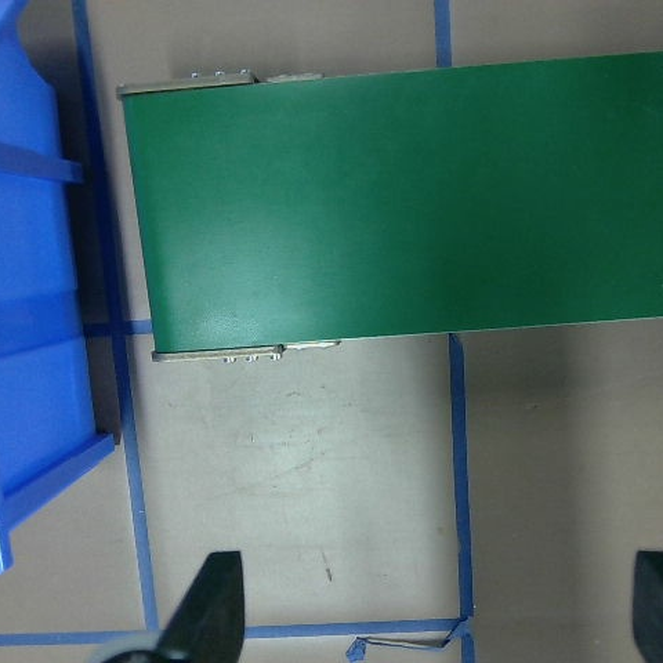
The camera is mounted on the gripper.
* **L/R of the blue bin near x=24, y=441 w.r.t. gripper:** left
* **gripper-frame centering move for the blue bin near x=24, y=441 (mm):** 231 left, then 29 down
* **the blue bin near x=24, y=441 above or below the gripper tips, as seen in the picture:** above
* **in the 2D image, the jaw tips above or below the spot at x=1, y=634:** above
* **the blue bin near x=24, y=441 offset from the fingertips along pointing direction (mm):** 210
